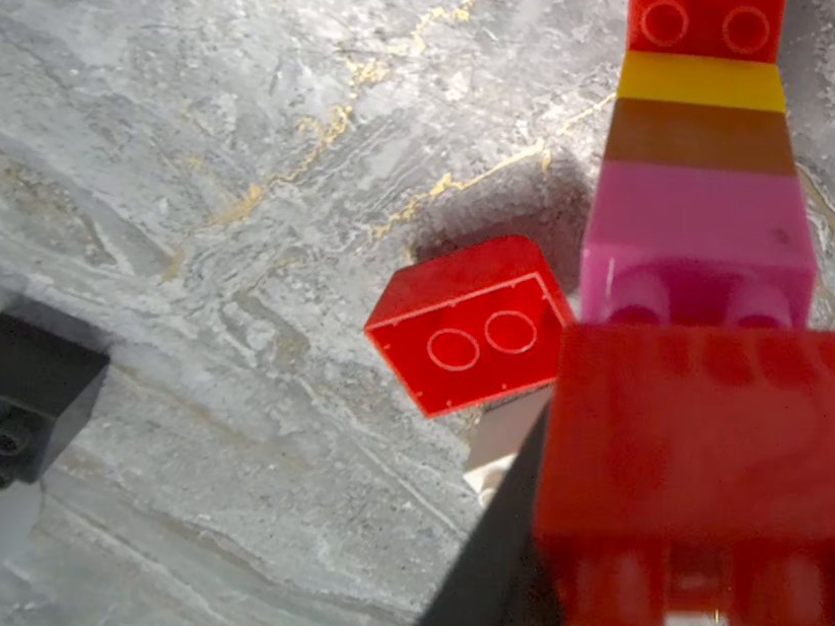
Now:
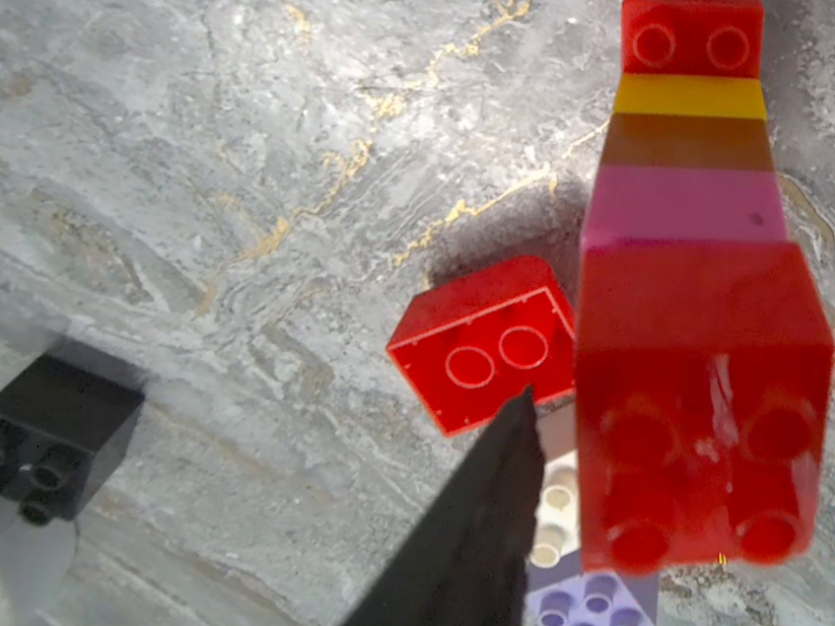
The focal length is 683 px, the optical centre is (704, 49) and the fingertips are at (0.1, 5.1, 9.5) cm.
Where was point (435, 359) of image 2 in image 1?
[417, 340]
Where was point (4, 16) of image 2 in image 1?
out of view
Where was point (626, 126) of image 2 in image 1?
[632, 112]
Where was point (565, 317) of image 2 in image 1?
[556, 303]
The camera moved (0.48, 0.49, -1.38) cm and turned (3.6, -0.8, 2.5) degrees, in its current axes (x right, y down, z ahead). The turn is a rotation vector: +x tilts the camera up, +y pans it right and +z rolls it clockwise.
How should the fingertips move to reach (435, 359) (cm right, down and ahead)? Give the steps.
Same point in image 1: (417, 340)
Lens distortion: small
Without the rotation = (417, 340) rotated by (-3.6, 0.8, -2.5) degrees = (434, 403)
Shift in y = 403 - 359 = 44 px
Pixels from centre = 403 - 49 = 354 px
Depth = (focal length * move down - pixels from centre * move ahead) / shift = (683 * 0.49 - 354 * (-1.38)) / 44 = (334.67 - (-488.52)) / 44 = 823.19 / 44 = 18.7 cm
Right of the camera ~ -7.4 cm
Down from the camera ~ 7.9 cm
Offset = (right, down, depth) - fingertips = (-7.4, 7.9, 18.7) - (0.1, 5.1, 9.5) = (-7.5, 2.8, 9.2) cm
Between the fingers? no
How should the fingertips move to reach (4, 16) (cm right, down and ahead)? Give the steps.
Same point in image 1: out of view, so can't triangulate
Depth by eye ~ 16.9 cm
Right of the camera = (x - centre x) * depth / focal length = (4 - 704) * 16.9 / 683 = -17.3 cm
Down from the camera = (y - centre y) * depth / focal length = (16 - 49) * 16.9 / 683 = -0.8 cm
Offset = (right, down, depth) - fingertips = (-17.3, -0.8, 16.9) - (0.1, 5.1, 9.5) = (-17.4, -5.9, 7.4) cm
Between the fingers? no
